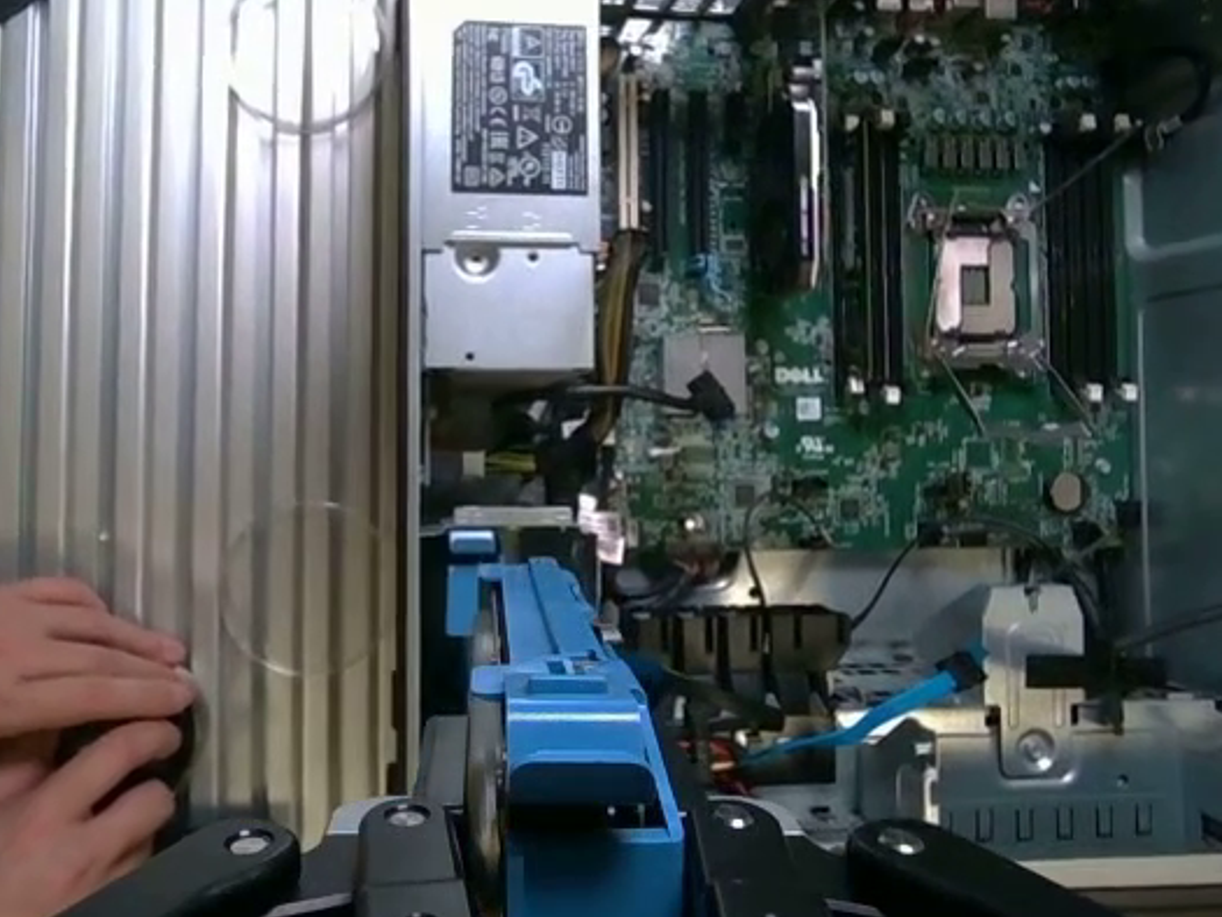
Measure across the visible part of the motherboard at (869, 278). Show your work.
Actual size ≈ 29.2 cm
Edge pixels: (860, 15), (879, 548)
Size in the image = √((879 - 860)² + (548 - 15)²) = 533 px
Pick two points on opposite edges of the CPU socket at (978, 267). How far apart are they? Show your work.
Actual size ≈ 8.8 cm
Edge pixels: (973, 207), (987, 365)
Size in the image = √((987 - 973)² + (365 - 207)²) = 159 px
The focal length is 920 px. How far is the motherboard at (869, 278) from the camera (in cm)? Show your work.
Depth = focal length × actual size / size in the image = 920 × 29.2 / 533 = 50.4 cm
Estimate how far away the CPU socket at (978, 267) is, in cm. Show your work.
Depth = focal length × actual size / size in the image = 920 × 8.8 / 159 = 50.9 cm
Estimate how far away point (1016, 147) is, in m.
0.507
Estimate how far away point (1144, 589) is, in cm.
49.8
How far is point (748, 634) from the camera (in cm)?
41.1
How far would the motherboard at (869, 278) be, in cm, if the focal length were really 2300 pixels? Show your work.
Depth = focal length × actual size / size in the image = 2300 × 29.2 / 533 = 126.0 cm
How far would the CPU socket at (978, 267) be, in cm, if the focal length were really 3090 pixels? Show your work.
Depth = focal length × actual size / size in the image = 3090 × 8.8 / 159 = 171.0 cm
